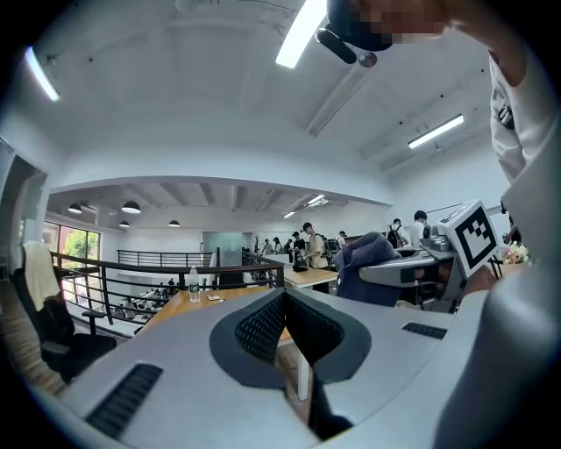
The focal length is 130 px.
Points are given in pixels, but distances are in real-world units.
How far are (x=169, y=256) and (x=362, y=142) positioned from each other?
814.4cm

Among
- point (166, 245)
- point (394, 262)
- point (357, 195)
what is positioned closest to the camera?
point (394, 262)

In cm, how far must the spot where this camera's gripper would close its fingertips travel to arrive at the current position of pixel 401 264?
13.5

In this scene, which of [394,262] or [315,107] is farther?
[315,107]

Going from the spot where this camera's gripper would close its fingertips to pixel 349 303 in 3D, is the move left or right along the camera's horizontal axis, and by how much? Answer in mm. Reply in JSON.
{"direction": "right", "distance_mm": 35}

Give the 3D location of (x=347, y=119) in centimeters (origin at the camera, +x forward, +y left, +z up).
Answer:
(204.0, -130.4, 204.6)

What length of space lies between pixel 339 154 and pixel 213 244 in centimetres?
627.5

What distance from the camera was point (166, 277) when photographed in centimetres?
439.3

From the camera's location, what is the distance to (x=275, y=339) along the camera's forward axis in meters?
0.083

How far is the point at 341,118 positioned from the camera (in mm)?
2034

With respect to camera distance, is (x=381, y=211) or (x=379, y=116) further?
(x=381, y=211)

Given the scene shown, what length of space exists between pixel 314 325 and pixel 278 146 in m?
2.384

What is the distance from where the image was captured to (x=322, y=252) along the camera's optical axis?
2.470 m

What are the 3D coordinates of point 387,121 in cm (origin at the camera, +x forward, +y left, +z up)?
(185.8, -219.1, 210.6)

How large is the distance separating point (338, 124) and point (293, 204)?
12.876 feet

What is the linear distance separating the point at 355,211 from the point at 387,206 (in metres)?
1.343

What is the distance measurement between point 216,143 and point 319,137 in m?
2.000

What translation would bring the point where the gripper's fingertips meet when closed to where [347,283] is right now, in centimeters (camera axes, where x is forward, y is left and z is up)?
(6.6, -9.1, -3.6)

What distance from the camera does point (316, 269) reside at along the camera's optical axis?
235.7cm

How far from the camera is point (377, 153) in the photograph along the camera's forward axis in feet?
8.570

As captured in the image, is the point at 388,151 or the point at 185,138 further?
the point at 388,151

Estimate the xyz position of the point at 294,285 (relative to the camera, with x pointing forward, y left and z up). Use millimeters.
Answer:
(1698, -178, -835)

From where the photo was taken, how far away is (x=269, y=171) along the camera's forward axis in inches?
74.09

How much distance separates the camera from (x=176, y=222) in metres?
4.885

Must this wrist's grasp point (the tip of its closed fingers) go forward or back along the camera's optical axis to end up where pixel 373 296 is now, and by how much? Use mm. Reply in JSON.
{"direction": "forward", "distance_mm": 38}

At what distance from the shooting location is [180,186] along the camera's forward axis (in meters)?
4.025

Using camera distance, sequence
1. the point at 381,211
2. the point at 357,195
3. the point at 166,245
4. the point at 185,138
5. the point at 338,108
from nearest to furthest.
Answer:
1. the point at 185,138
2. the point at 338,108
3. the point at 357,195
4. the point at 381,211
5. the point at 166,245
